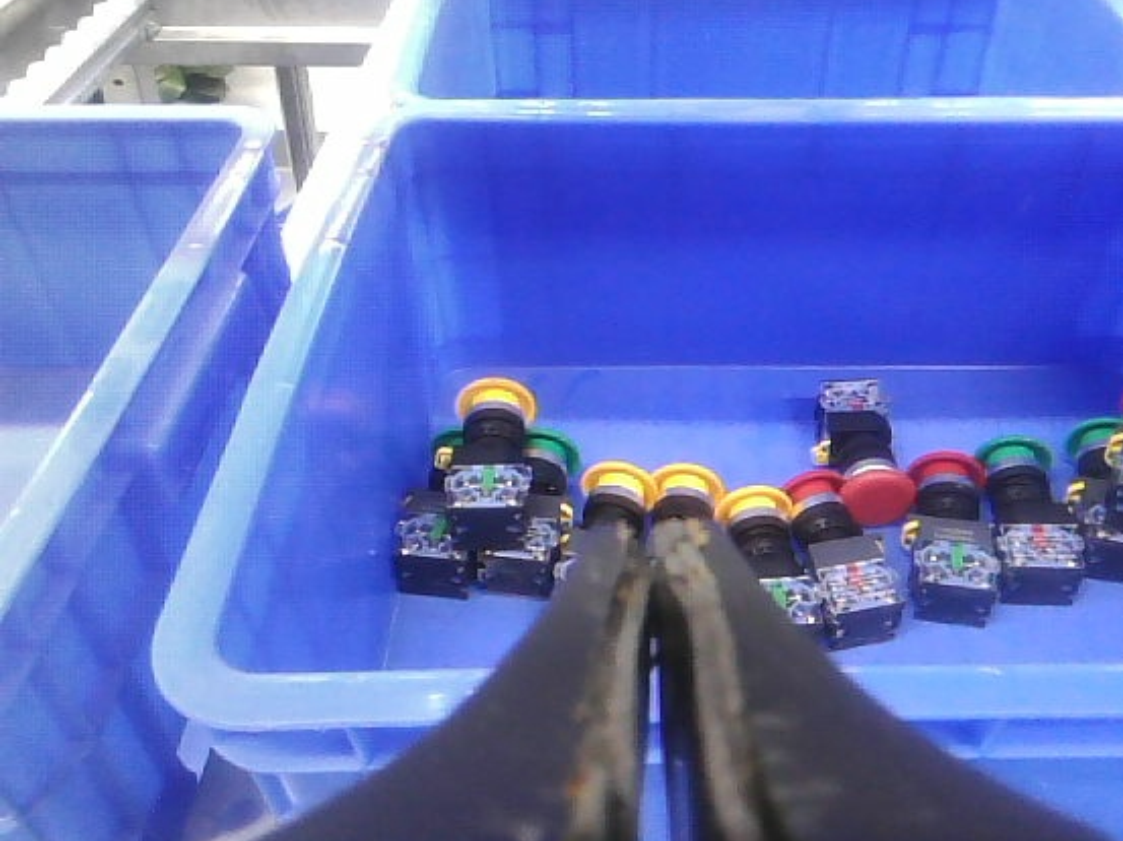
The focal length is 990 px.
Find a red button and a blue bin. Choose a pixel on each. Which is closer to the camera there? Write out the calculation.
Red button: pixel (876, 496), depth ~ 48.1 cm
Blue bin: pixel (285, 590), depth ~ 31.5 cm
Comparison: 31.5 < 48.1
Answer: blue bin
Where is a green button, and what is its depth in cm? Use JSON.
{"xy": [547, 458], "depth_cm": 48.2}
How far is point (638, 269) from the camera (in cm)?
53.4
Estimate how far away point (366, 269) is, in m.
0.42
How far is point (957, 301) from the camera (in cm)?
55.3
